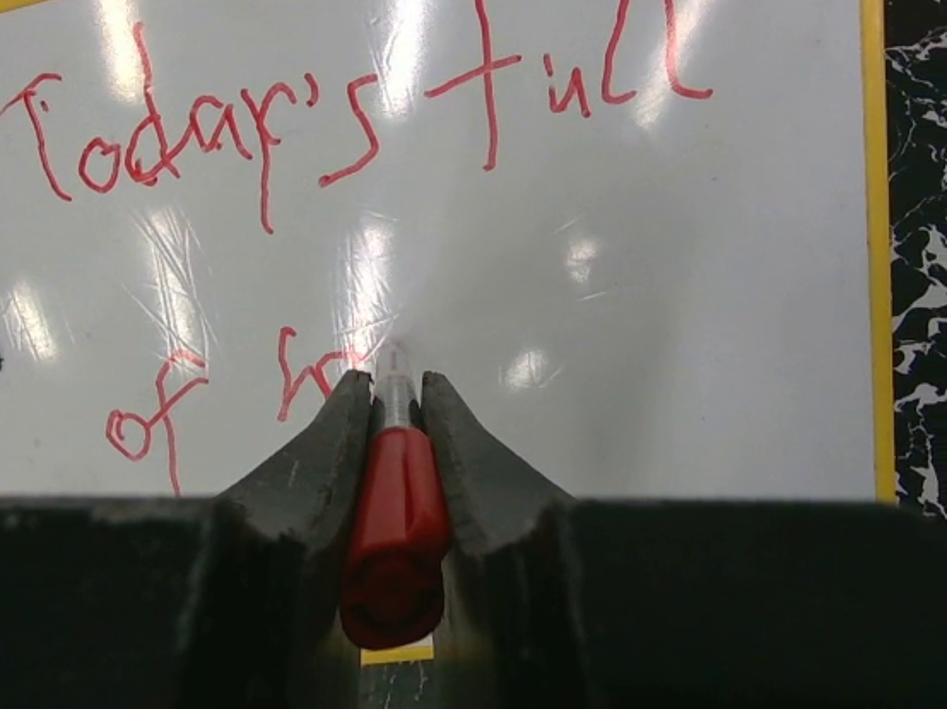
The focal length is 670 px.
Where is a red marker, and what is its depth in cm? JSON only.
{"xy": [394, 532], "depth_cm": 7.8}
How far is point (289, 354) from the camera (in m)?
0.250
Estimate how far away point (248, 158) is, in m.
0.233
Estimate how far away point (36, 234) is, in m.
0.249
